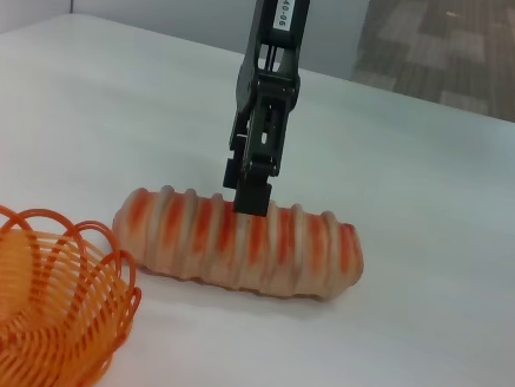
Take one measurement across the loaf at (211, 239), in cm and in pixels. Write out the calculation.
True size ≈ 15.1 cm
Opposite edges: (114, 225), (362, 262)
Apparent size = √((362 − 114)² + (262 − 225)²) = 251 px
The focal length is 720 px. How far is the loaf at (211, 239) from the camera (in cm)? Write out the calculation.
Depth = focal length × true size ÷ apparent size = 720 × 15.1 ÷ 251 = 43.3 cm
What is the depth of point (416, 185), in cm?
62.8
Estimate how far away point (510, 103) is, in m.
2.902
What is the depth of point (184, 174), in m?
0.560
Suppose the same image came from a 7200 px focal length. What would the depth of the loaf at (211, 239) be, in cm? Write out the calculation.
Depth = focal length × true size ÷ apparent size = 7200 × 15.1 ÷ 251 = 433.1 cm
